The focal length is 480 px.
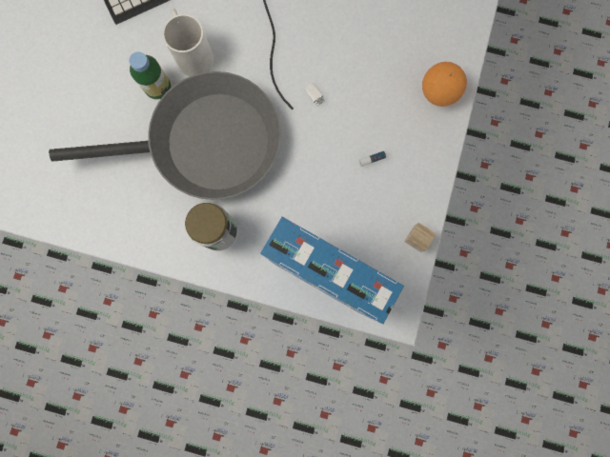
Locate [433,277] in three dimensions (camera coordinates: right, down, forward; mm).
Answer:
(482, 185, 1792)

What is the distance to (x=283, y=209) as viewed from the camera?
0.889 m

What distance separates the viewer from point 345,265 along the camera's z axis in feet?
1.958

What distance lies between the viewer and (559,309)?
177.9 cm

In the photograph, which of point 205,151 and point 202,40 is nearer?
point 202,40

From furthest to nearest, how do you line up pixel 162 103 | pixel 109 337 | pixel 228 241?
pixel 109 337, pixel 162 103, pixel 228 241

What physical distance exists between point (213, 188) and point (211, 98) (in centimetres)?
17.6

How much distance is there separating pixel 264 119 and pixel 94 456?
147.3cm

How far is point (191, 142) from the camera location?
901 mm

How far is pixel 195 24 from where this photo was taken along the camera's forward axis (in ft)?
2.780

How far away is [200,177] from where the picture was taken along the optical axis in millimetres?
892

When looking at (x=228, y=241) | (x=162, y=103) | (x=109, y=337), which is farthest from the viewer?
(x=109, y=337)

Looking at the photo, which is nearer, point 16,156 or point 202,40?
point 202,40

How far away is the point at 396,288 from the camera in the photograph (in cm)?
59.3

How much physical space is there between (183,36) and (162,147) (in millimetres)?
212

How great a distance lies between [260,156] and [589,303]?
1.508m

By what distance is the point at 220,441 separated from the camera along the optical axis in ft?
5.638

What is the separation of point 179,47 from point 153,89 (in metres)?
0.107

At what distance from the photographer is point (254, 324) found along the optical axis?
5.804ft

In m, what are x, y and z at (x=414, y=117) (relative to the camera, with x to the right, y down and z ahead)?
(0.209, -0.213, 0.912)

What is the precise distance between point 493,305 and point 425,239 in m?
1.087

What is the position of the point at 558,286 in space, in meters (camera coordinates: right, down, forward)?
(0.951, 0.217, 1.790)
